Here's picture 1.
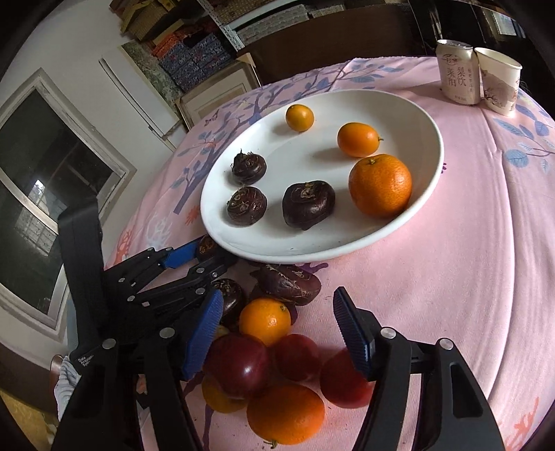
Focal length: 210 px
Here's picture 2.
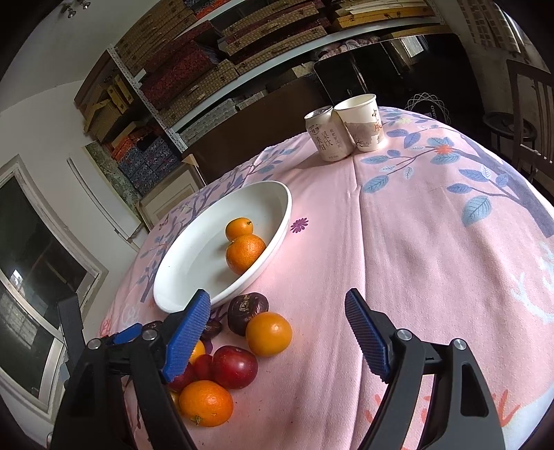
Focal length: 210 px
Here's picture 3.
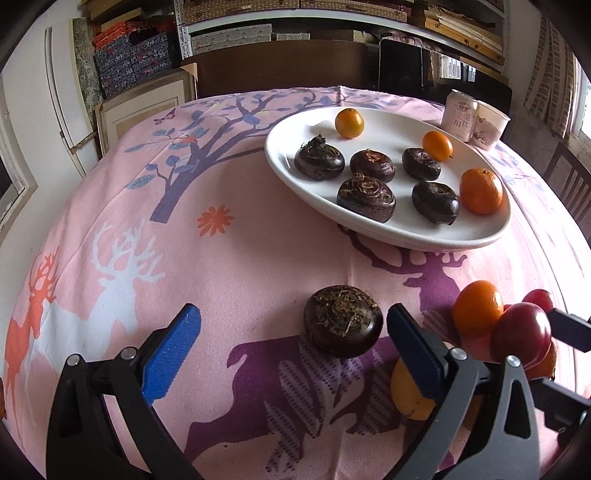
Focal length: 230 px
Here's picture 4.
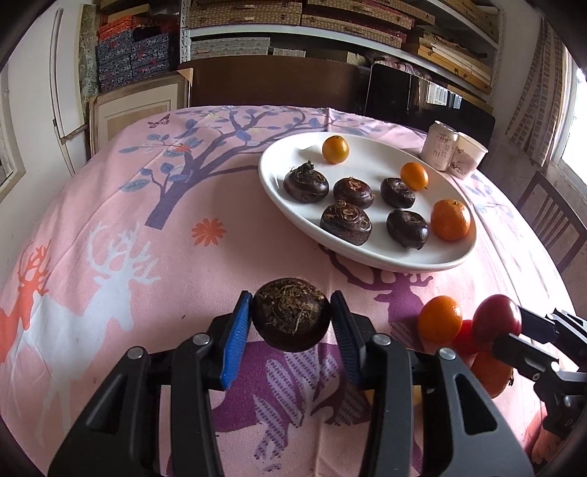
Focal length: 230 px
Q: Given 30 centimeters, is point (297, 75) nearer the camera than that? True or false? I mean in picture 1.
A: false
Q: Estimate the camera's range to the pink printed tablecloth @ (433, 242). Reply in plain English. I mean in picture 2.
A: Its depth is about 14.7 centimeters.
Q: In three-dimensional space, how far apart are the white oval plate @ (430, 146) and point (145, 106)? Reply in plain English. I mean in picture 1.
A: roughly 155.0 centimeters
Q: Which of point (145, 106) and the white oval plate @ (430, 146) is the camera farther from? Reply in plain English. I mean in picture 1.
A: Point (145, 106) is further away.
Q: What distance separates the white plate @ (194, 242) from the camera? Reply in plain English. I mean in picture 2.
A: Its depth is about 38.2 centimeters.
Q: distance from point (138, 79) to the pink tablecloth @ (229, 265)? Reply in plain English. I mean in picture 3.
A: Close to 137.5 centimeters.
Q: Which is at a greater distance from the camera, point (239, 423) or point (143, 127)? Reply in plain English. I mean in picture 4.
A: That's point (143, 127).
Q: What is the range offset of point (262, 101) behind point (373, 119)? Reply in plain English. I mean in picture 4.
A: About 42.1 centimeters further away.
